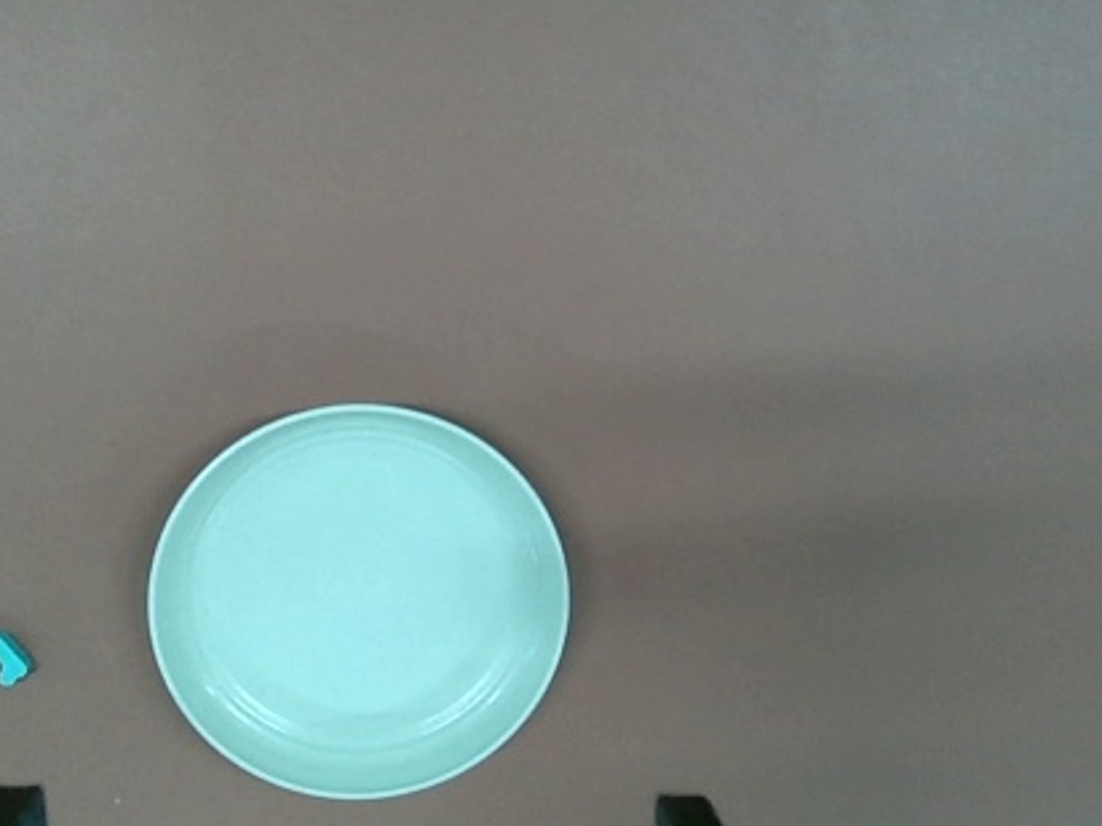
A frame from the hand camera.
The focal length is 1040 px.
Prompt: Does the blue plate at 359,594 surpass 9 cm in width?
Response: yes

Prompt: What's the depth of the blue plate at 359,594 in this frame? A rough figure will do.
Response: 51 cm

